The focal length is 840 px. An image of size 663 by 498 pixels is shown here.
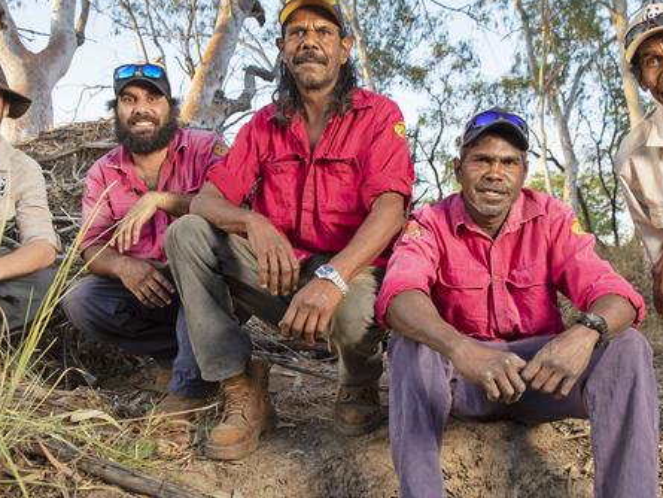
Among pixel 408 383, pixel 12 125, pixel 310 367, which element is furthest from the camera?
pixel 12 125

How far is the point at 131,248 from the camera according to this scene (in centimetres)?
389

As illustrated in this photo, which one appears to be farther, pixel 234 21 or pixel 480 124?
pixel 234 21

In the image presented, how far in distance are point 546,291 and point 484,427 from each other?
0.60m

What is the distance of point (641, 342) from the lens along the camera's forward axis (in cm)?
243

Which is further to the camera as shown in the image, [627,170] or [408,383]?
[627,170]

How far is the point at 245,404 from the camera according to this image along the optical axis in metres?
3.24

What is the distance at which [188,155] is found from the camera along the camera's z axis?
13.2 feet

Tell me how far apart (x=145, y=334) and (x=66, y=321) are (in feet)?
2.58

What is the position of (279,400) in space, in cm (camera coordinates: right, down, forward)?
(-25, 72, 397)

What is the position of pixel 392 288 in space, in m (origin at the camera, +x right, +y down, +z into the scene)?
(0.20, 0.13, 2.75)

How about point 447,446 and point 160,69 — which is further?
point 160,69

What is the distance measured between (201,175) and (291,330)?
1.35 metres

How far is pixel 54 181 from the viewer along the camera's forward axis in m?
6.12

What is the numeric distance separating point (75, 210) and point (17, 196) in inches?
68.7

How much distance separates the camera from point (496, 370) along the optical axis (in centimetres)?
240

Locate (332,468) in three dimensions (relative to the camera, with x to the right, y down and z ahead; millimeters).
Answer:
(6, 815, 3105)

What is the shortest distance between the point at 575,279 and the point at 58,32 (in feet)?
31.6

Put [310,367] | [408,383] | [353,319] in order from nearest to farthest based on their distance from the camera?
[408,383] < [353,319] < [310,367]

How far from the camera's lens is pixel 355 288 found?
306 centimetres

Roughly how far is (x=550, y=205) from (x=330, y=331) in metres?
0.91

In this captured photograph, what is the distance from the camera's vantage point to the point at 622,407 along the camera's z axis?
2.41 meters

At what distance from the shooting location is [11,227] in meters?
4.93
